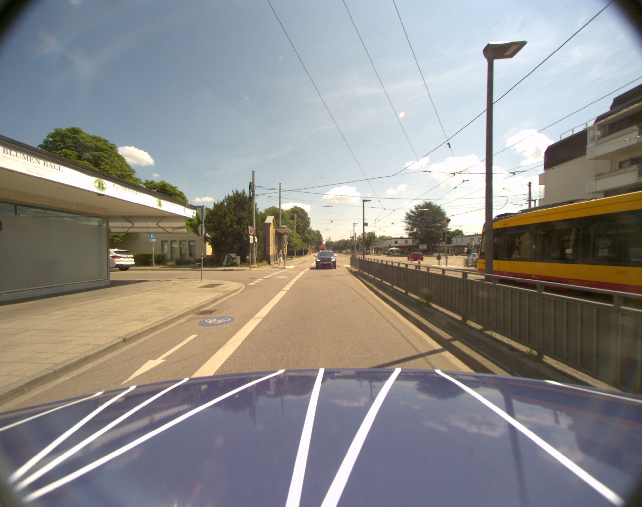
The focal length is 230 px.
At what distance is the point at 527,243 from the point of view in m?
10.3

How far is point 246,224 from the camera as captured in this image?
2027 cm

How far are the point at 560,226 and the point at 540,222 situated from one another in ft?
2.54

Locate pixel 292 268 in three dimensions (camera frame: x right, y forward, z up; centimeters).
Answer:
(-303, 2264, -122)

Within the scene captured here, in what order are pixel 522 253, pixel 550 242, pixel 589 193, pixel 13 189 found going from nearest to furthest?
pixel 13 189, pixel 522 253, pixel 550 242, pixel 589 193

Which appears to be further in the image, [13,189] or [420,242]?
[420,242]

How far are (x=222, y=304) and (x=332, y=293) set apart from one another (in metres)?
3.82

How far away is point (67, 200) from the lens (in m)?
6.81

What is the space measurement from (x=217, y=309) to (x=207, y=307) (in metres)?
0.29

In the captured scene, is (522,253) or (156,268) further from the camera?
(156,268)

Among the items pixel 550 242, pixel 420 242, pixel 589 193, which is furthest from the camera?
pixel 420 242

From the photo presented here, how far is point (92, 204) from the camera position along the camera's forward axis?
7.31m

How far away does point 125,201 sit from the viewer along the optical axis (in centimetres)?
713

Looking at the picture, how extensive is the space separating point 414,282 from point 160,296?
846 cm

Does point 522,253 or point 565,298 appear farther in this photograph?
point 522,253

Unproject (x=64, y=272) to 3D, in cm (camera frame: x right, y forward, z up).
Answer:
(-844, 737, -54)

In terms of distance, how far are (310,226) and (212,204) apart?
149 ft

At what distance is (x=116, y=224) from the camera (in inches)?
431

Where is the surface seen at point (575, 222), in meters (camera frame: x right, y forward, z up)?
(8.75, 7.79, 1.16)

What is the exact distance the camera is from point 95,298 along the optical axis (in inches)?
291

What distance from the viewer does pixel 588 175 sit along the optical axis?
65.0ft

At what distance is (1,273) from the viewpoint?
5.92 m

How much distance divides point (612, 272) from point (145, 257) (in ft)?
90.0
